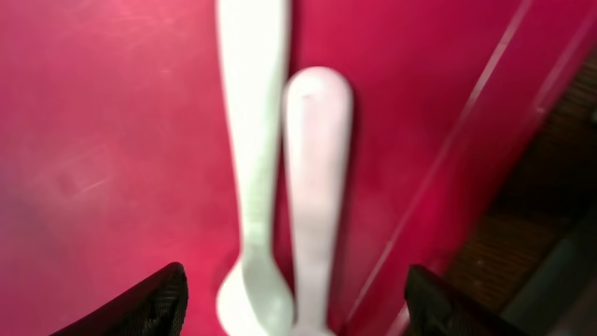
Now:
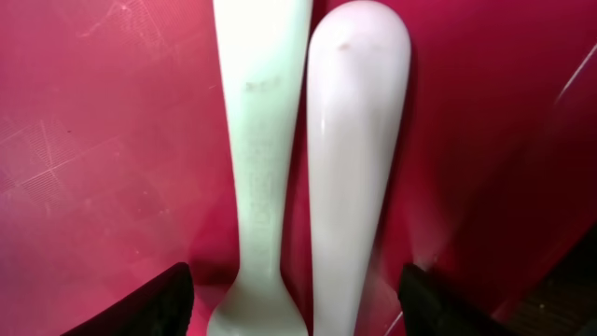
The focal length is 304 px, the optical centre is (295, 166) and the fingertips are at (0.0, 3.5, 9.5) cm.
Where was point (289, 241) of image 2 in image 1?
[278, 228]
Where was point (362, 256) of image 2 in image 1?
[329, 241]
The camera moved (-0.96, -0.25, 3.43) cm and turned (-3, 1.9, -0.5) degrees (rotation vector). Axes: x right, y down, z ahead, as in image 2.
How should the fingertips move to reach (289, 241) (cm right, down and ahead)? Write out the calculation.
Same point in image 1: (278, 228)
Lens distortion: small
Without the rotation = (278, 228) rotated by (3, -1.9, 0.5) degrees = (268, 212)
Disparity in y = 212 − 241 = -29 px
Pixels from centre = 212 − 166 = 46 px
Depth = (focal length × move down − pixels from centre × move ahead) ÷ disparity = (304 × (-0.25) − 46 × 3.43) ÷ (-29) = (-76 − 157.78) ÷ (-29) = -233.78 ÷ (-29) = 8.1 cm
Right of the camera = (x − centre x) × depth ÷ focal length = (289 − 295) × 8.1 ÷ 304 = -0.2 cm
Down from the camera = (y − centre y) × depth ÷ focal length = (241 − 166) × 8.1 ÷ 304 = 2.0 cm
Offset = (right, down, depth) − fingertips = (-0.2, 2.0, 8.1) − (0.0, 3.5, 9.5) = (-0.2, -1.5, -1.4) cm
Would the fingertips close on that exact spot? no
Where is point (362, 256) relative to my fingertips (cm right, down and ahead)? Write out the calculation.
Same point in image 1: (329, 241)
Lens distortion: small
Without the rotation = (329, 241) rotated by (3, -1.9, 0.5) degrees = (318, 224)
Disparity in x = 318 − 362 = -44 px
Pixels from centre = 318 − 295 = 23 px
Depth = (focal length × move right − pixels from centre × move ahead) ÷ disparity = (304 × (-0.96) − 23 × 3.43) ÷ (-44) = (-291.84 − 78.89) ÷ (-44) = -370.73 ÷ (-44) = 8.4 cm
Right of the camera = (x − centre x) × depth ÷ focal length = (362 − 295) × 8.4 ÷ 304 = 1.9 cm
Down from the camera = (y − centre y) × depth ÷ focal length = (256 − 166) × 8.4 ÷ 304 = 2.5 cm
Offset = (right, down, depth) − fingertips = (1.9, 2.5, 8.4) − (0.0, 3.5, 9.5) = (1.9, -1.0, -1.1) cm
Would the fingertips close on that exact spot? maybe
